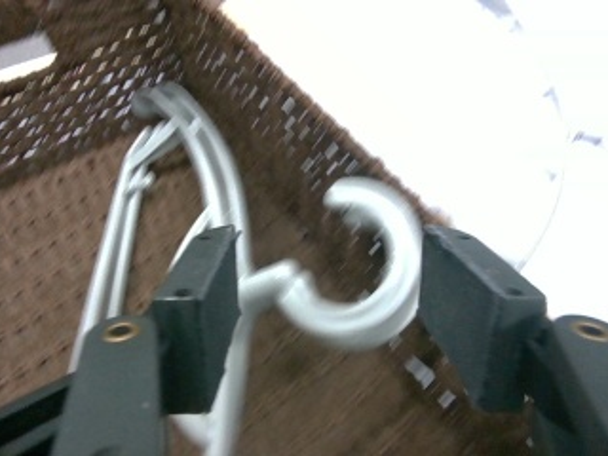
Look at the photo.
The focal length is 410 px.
What's the length of the vector from point x=517, y=227 to point x=538, y=337, in m? -> distance from point x=517, y=227 to point x=538, y=337 is roughly 0.25 m
Does point x=534, y=31 lie beyond 1 m of the camera? Write 1 for yes and 0 for no. -> 0
Looking from the camera, how much further away is point x=591, y=122 than point x=517, y=227, in m? -> Along the optical axis, point x=591, y=122 is offset behind point x=517, y=227 by 0.06 m.
Check whether the distance from the camera to point x=538, y=54 is below 0.3 m. Write 1 for yes and 0 for no. -> 0
